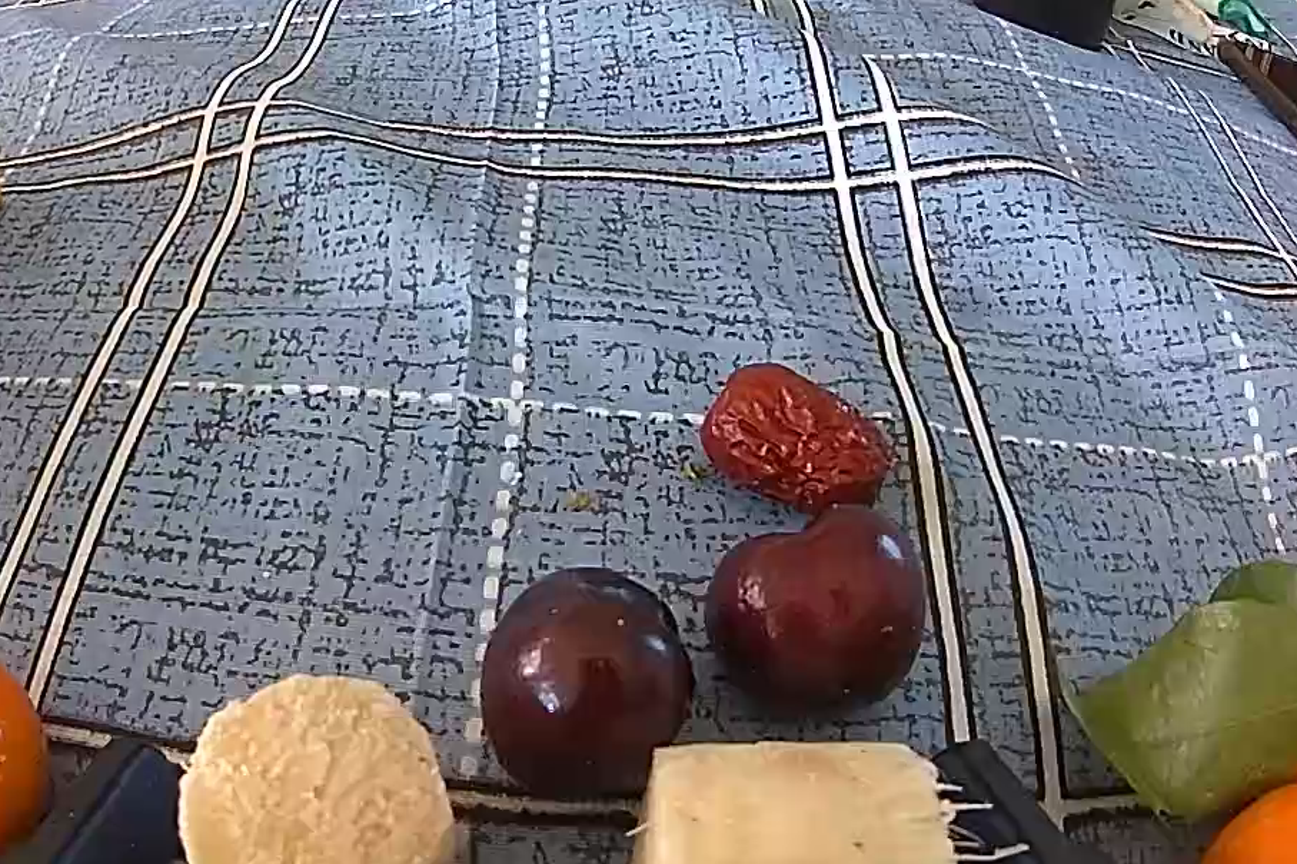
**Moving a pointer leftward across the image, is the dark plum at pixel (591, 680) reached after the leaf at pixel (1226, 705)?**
yes

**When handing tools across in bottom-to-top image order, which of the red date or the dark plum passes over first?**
the dark plum

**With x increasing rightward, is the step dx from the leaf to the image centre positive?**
no

